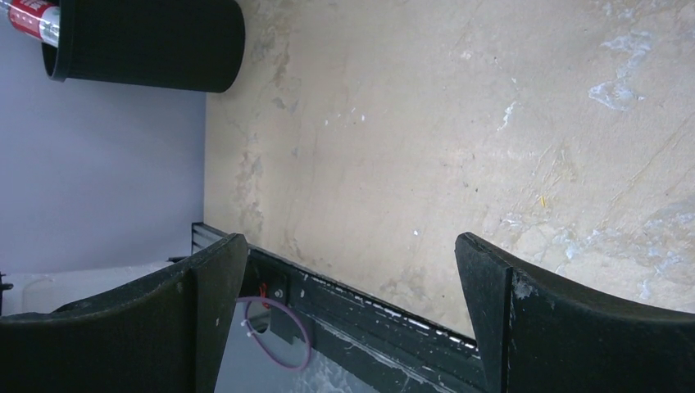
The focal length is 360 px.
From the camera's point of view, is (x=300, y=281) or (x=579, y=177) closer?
(x=579, y=177)

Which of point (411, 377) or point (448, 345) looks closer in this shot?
point (448, 345)

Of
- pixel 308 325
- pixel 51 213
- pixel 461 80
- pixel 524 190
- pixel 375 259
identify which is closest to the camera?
pixel 524 190

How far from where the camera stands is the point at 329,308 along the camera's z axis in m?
0.521

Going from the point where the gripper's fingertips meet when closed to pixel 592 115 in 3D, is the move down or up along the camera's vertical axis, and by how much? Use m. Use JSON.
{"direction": "up", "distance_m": 0.086}

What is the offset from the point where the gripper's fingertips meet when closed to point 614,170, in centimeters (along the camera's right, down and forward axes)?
(21.0, -4.0, 13.0)

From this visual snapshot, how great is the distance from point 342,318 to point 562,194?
327 mm

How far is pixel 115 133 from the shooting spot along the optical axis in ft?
2.285

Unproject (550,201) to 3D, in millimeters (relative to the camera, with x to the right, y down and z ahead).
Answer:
(175, 1, 313)

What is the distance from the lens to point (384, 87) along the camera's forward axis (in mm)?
435

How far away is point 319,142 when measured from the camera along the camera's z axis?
1.727ft

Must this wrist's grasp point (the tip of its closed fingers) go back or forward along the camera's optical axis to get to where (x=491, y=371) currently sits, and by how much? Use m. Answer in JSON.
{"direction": "back", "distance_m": 0.037}

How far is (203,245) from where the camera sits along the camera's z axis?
0.816m

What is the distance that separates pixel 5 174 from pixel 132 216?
0.686ft

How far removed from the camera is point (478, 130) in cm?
35.6

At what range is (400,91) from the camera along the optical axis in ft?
1.378

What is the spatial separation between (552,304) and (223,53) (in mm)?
690

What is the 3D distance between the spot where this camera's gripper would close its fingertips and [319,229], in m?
0.388

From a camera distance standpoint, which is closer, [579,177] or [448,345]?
[579,177]

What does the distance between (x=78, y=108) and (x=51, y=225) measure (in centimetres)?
22.4

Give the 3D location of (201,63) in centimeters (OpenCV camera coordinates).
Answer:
(-27.0, -24.3, 62.0)

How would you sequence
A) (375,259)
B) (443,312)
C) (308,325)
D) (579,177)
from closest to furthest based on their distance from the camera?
1. (579,177)
2. (443,312)
3. (375,259)
4. (308,325)

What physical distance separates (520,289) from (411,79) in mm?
356

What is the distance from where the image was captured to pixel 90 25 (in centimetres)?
48.1

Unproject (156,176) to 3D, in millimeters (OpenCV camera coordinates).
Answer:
(-429, -54, 762)

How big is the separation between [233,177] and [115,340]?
0.679 metres

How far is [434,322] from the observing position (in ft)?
1.315
